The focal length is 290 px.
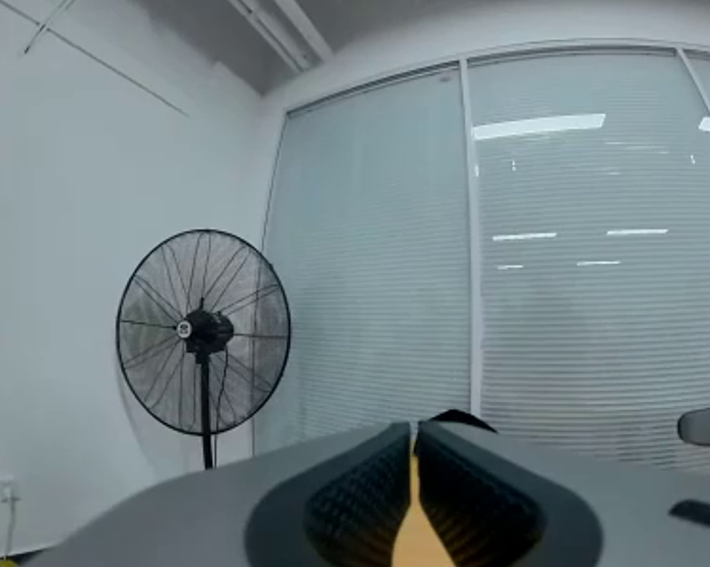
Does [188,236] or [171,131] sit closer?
[188,236]

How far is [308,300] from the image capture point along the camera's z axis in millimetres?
1297

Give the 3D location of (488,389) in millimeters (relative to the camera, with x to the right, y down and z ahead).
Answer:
(444, 366, 864)

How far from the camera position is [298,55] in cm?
154.4

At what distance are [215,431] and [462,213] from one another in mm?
1260

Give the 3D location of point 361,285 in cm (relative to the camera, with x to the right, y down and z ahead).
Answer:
(2.6, 0.8, 117.4)

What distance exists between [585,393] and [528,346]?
0.821 ft

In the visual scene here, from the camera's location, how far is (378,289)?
113.4 cm

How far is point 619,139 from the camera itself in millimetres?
727

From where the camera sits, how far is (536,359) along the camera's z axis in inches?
31.50

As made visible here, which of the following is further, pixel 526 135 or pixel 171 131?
pixel 171 131

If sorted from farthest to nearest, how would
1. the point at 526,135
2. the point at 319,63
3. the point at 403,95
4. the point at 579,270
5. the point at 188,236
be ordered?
1. the point at 319,63
2. the point at 403,95
3. the point at 188,236
4. the point at 526,135
5. the point at 579,270

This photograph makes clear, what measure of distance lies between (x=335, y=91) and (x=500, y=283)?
4.432ft

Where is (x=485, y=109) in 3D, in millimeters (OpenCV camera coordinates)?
(528, -758, 1027)

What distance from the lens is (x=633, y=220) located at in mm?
685

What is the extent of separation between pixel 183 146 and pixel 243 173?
0.387m

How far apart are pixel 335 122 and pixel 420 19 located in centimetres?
81.7

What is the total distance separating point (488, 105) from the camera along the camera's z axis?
1020 millimetres

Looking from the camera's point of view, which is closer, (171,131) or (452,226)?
(452,226)

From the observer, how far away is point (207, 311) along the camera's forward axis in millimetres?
1108

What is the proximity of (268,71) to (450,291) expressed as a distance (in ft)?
6.725

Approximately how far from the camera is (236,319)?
111.2 centimetres

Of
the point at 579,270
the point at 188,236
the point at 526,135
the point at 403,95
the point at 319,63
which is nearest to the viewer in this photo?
the point at 579,270
